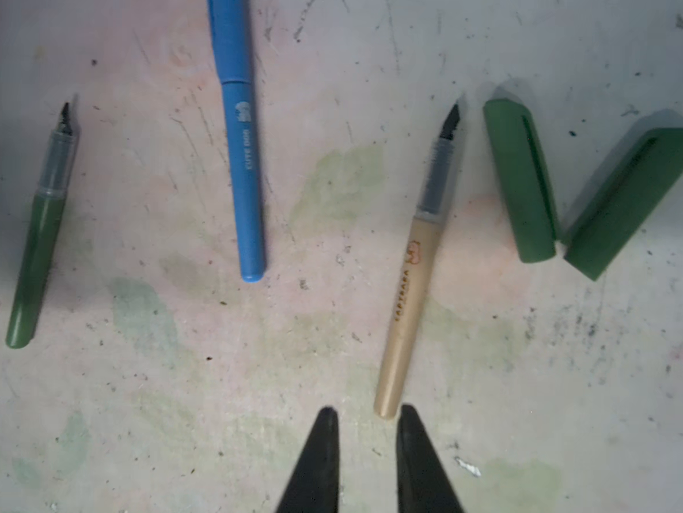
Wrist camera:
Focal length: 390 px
Of the blue pen at (227, 7) and the green pen at (50, 194), the fingertips are closer to the blue pen.
